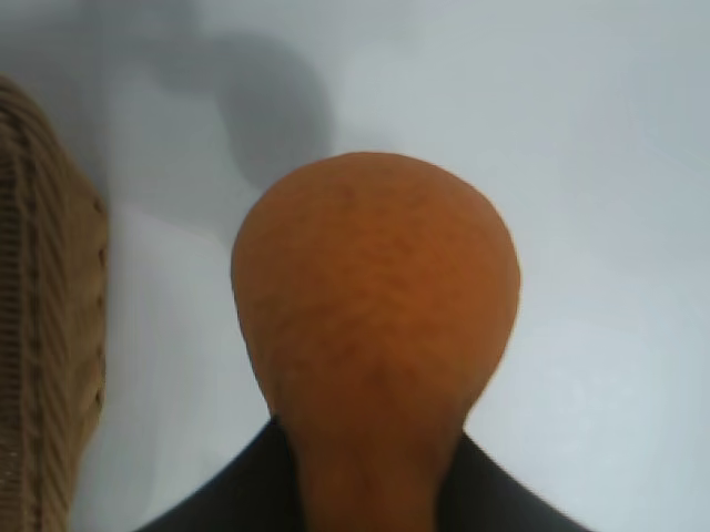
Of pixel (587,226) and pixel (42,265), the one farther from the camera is pixel (587,226).
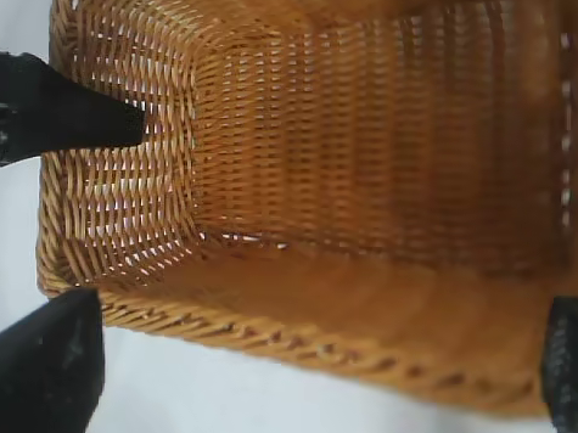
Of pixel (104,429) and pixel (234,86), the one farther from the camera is pixel (104,429).
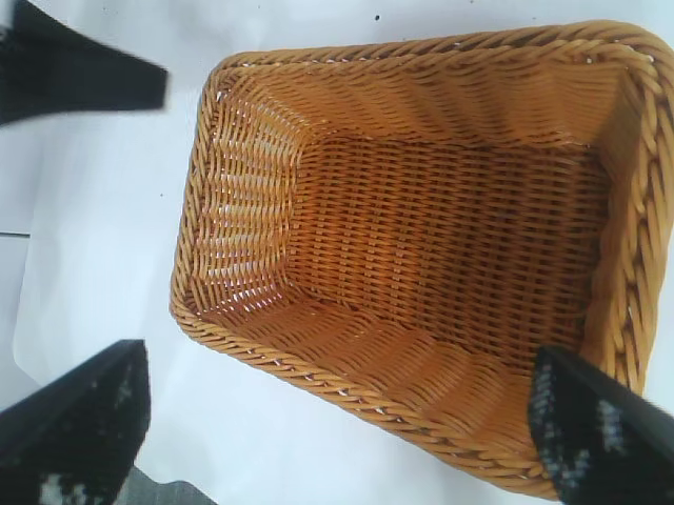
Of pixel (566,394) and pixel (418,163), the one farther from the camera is pixel (418,163).
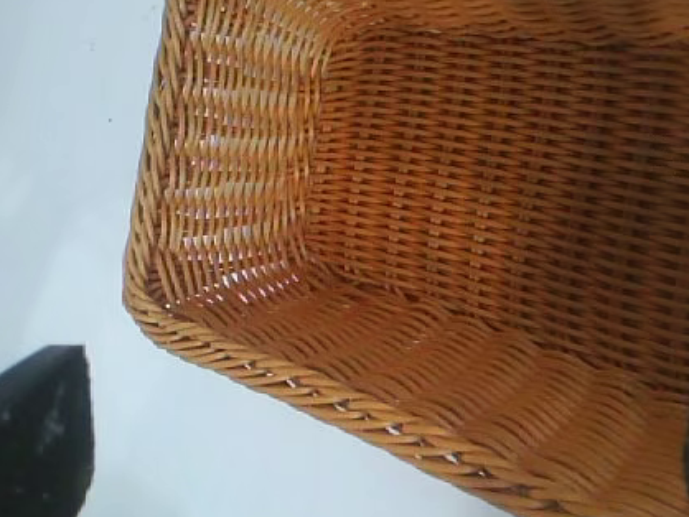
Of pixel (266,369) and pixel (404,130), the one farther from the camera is pixel (404,130).
